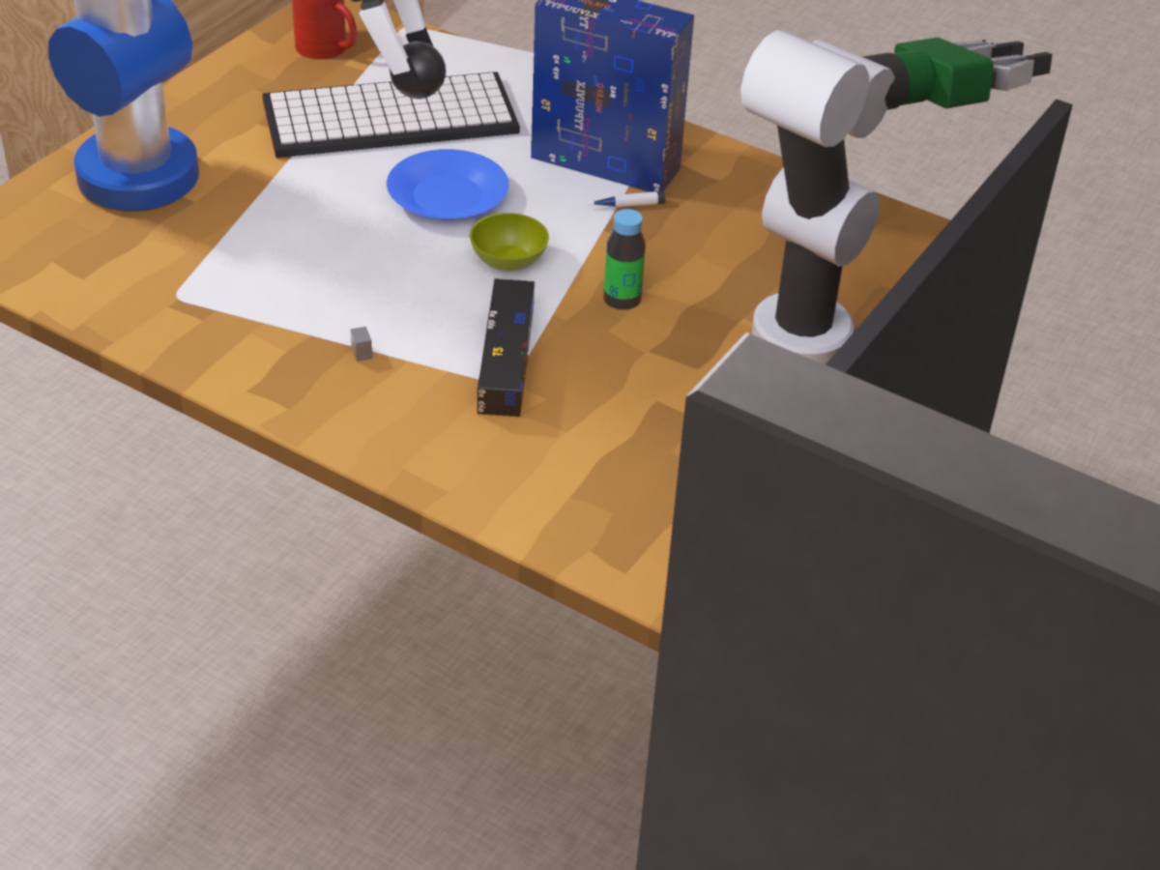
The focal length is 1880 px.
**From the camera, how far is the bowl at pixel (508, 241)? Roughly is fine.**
7 ft

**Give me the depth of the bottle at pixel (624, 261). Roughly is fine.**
7 ft

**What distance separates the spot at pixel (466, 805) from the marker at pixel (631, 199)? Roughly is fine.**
3 ft

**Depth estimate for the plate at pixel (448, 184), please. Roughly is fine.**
7 ft

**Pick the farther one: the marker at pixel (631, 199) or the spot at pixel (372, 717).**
The spot at pixel (372, 717)

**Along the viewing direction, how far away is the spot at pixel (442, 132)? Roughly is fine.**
8 ft

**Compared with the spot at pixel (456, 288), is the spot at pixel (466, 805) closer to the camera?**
No

